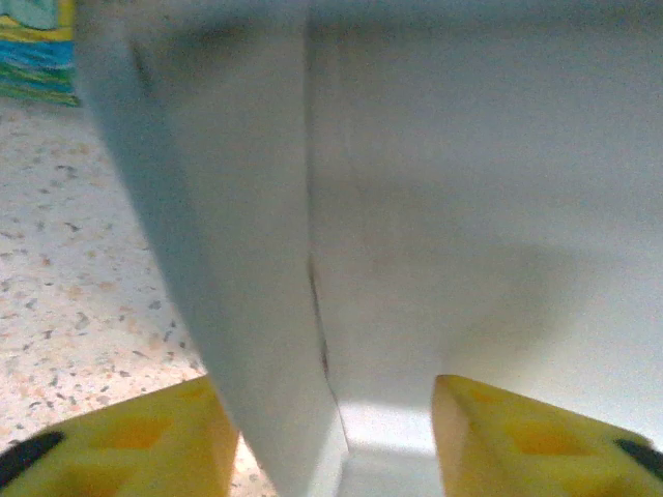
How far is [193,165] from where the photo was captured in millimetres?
112

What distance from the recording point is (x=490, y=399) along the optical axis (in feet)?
0.251

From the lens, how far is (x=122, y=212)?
0.115 metres

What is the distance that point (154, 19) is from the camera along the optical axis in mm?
109

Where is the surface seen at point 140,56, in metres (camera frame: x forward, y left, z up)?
(0.109, 0.052, 0.052)

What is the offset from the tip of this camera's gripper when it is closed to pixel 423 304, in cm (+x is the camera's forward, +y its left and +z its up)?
(3.4, -2.8, 1.6)

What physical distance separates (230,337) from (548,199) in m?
0.102

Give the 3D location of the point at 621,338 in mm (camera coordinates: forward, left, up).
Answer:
(124, -90, -28)

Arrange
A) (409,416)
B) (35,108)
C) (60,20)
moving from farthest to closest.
(409,416) > (35,108) > (60,20)

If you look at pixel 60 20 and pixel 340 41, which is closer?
pixel 60 20

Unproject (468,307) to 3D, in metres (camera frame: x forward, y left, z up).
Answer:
(0.126, -0.043, -0.019)

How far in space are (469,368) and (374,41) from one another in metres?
0.104

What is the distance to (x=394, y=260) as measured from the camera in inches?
4.92

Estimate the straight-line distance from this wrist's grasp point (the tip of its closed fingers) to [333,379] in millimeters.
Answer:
36

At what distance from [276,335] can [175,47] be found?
0.087 m

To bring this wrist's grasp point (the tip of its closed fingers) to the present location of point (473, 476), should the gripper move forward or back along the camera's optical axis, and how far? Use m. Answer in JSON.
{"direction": "back", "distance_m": 0.026}

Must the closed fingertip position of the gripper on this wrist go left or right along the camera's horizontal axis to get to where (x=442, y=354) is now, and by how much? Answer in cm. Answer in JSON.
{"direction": "right", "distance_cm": 3.4}

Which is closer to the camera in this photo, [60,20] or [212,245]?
[60,20]

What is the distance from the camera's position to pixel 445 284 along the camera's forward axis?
0.412ft

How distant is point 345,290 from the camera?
126 millimetres

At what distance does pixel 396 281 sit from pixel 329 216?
0.029 meters

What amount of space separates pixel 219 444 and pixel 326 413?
0.056 metres

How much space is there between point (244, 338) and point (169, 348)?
0.077 ft

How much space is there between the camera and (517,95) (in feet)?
0.375

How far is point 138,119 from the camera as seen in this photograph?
0.361ft

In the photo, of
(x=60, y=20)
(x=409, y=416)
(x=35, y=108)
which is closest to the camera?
(x=60, y=20)
